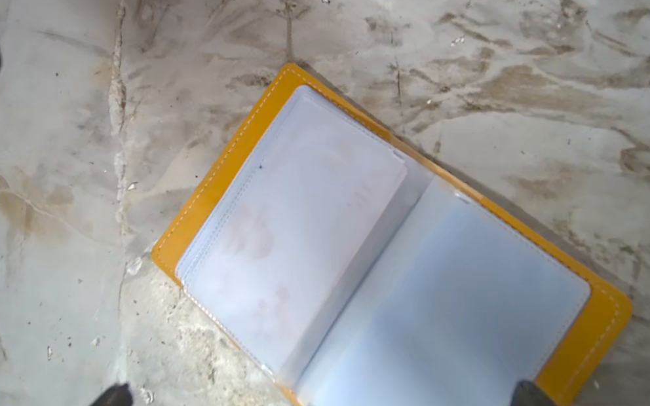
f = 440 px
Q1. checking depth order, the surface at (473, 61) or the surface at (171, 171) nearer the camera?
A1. The surface at (473, 61).

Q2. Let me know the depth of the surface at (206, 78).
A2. 8.3 in.

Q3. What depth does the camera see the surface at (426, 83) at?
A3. 7.2 in.

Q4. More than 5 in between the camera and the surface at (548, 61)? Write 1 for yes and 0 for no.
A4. 1

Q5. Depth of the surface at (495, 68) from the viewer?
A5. 7.0 in.

